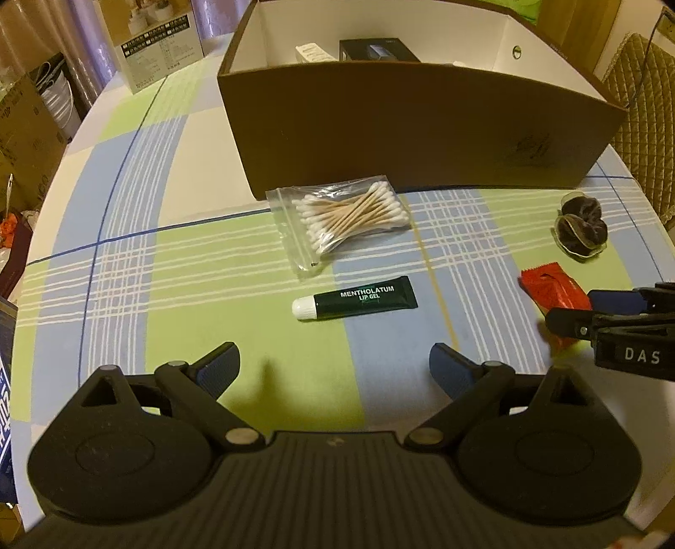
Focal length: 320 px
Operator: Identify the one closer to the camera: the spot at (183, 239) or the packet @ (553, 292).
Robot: the packet @ (553, 292)
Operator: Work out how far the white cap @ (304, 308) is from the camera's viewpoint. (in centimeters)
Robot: 19.5 cm
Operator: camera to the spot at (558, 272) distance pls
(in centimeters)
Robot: 19.6 cm
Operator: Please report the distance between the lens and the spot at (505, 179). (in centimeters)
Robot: 24.9 cm
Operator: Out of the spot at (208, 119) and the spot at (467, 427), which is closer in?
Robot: the spot at (467, 427)
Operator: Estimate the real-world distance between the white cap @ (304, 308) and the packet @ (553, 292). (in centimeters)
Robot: 17.8 cm
